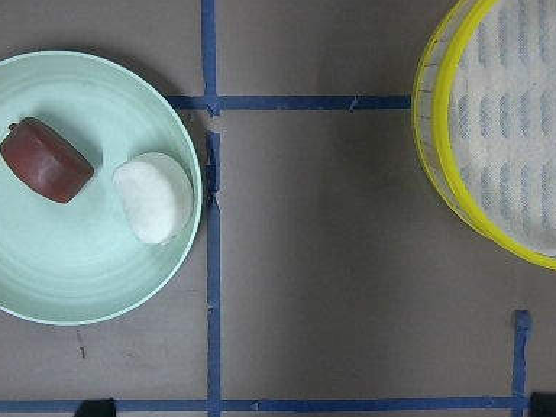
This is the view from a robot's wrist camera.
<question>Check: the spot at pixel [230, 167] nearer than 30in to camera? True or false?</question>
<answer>True</answer>
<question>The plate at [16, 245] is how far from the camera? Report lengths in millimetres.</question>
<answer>502mm</answer>
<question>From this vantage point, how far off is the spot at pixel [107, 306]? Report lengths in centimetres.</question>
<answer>50.1cm</answer>
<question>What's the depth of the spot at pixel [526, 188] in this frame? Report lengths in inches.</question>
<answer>19.0in</answer>
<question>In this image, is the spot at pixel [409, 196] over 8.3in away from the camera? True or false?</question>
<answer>True</answer>
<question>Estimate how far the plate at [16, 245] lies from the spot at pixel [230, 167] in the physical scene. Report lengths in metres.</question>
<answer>0.171m</answer>
